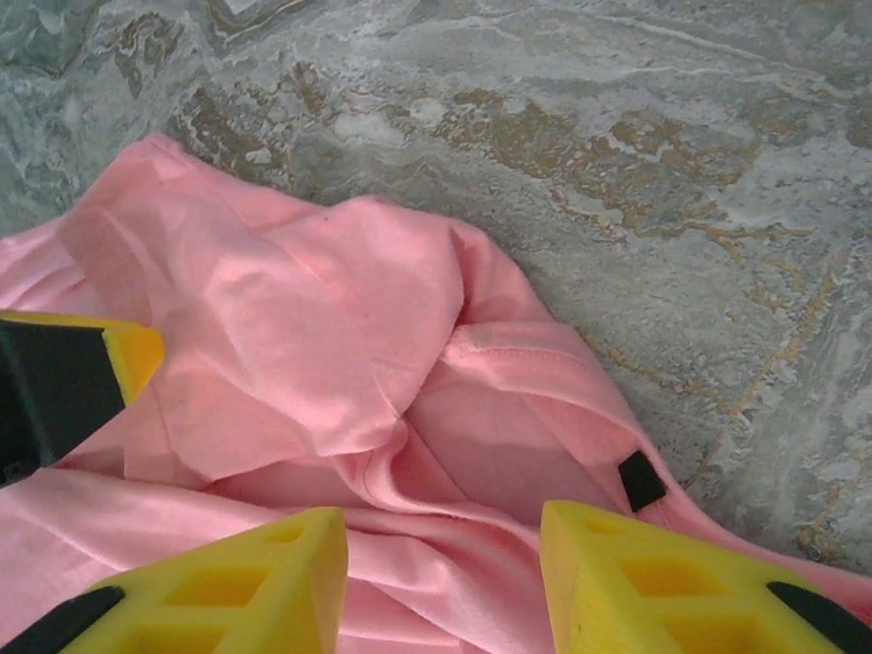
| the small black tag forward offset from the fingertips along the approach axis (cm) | 7 |
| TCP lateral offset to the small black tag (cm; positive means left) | -7 |
